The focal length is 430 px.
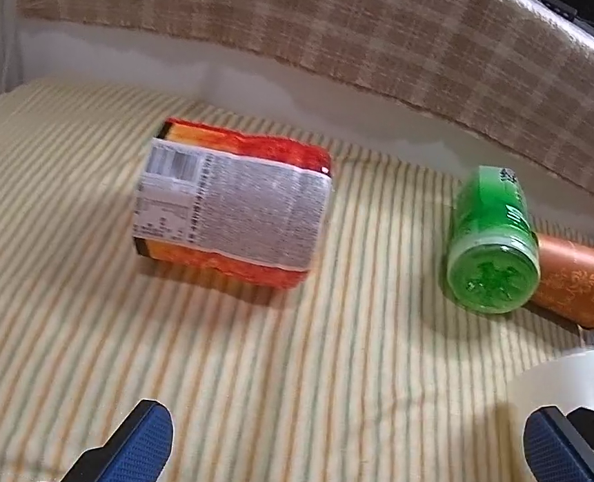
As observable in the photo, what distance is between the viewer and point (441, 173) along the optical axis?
0.397 m

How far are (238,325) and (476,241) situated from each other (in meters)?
0.158

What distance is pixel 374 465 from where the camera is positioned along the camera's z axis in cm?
19.2

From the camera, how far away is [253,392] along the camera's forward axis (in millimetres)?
207

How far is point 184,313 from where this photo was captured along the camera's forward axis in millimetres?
228

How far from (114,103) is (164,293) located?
21.1 cm

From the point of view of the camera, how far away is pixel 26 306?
201mm

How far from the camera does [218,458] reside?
7.00 inches

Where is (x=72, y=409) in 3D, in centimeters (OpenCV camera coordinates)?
(-11.1, 7.7, 17.3)

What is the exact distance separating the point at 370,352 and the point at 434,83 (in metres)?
0.230

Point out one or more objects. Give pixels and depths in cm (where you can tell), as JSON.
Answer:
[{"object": "green bottle", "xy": [492, 252], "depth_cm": 25.2}, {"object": "cup", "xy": [571, 403]}, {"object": "labelled orange jar", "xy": [233, 214], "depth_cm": 20.2}, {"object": "plaid backrest", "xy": [412, 24], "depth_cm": 29.7}]

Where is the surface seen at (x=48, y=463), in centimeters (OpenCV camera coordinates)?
(-11.9, 9.7, 15.2)

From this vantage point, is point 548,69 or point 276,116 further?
point 276,116

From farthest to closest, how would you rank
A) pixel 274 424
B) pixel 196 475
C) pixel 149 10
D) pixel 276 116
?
pixel 276 116, pixel 149 10, pixel 274 424, pixel 196 475

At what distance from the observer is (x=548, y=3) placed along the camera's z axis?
437mm

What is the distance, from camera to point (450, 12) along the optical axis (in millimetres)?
283

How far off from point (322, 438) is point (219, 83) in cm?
30.7

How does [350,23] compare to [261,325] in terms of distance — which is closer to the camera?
[261,325]
